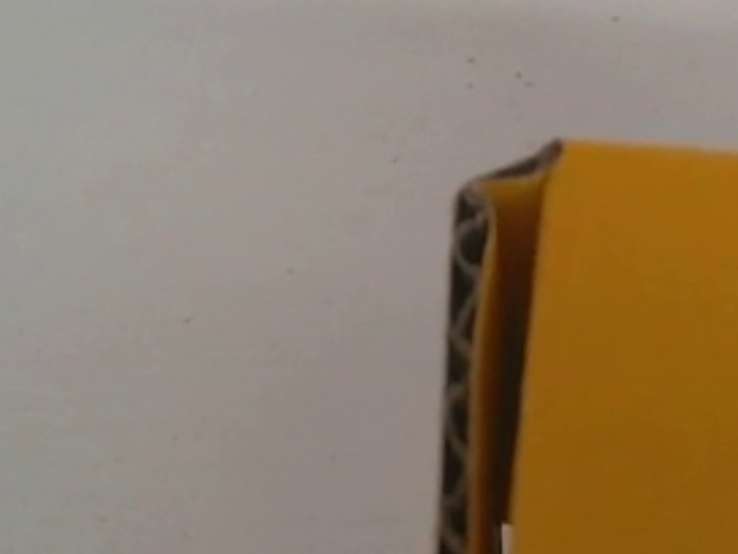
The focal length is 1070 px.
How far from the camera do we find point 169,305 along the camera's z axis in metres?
0.190

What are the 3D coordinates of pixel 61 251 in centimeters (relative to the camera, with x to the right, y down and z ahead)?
(-5.3, -0.4, 19.3)

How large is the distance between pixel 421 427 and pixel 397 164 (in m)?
0.052

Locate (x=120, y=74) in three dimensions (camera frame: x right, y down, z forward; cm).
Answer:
(-4.6, -3.8, 20.8)

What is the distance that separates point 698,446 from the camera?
0.059 metres

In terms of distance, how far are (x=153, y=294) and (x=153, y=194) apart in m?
0.020

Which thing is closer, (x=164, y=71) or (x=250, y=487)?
(x=250, y=487)

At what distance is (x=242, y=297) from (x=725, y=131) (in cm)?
10.5

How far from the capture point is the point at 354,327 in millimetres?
192

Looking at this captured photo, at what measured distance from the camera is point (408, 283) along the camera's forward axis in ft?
0.645

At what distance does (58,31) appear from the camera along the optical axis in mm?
211

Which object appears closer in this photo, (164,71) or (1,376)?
(1,376)

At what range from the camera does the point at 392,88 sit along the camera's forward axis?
213 millimetres

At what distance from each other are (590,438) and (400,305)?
13.4cm

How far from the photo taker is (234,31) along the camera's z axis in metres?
0.215

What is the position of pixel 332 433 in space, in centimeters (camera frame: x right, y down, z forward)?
(-0.6, 2.7, 18.4)

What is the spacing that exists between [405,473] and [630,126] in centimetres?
8.7

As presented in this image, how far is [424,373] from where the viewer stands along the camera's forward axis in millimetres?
190

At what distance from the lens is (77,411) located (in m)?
0.181

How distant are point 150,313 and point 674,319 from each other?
138 mm
